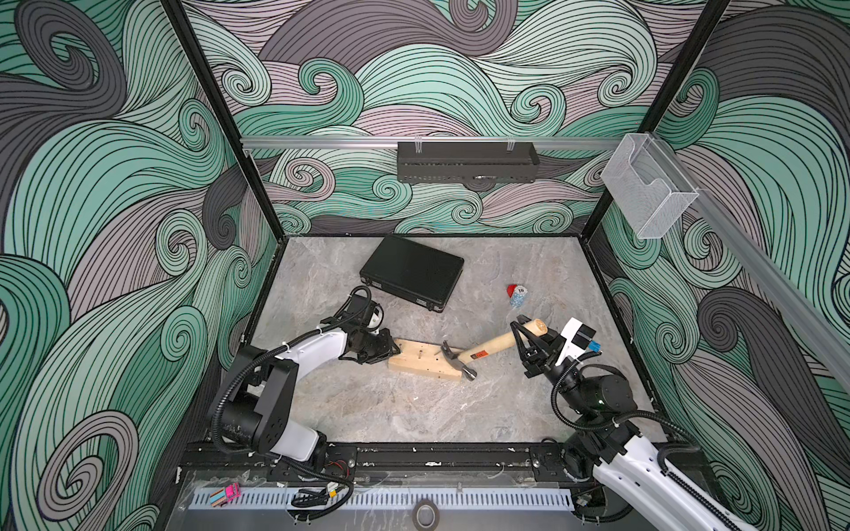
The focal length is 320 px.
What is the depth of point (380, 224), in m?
1.24
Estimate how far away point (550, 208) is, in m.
1.19
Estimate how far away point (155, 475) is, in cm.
68.5
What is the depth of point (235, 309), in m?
0.99
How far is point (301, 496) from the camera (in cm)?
73.6
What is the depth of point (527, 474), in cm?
73.4
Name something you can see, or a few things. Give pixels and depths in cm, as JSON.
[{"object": "white slotted cable duct", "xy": [353, 502], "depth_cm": 70.5}, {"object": "pink small clip", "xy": [232, 491], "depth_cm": 69.4}, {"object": "tape roll", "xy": [426, 511], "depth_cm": 68.4}, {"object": "black base rail", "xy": [471, 463], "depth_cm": 76.1}]
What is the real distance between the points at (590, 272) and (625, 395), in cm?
67.4
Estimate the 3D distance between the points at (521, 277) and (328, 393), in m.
0.71
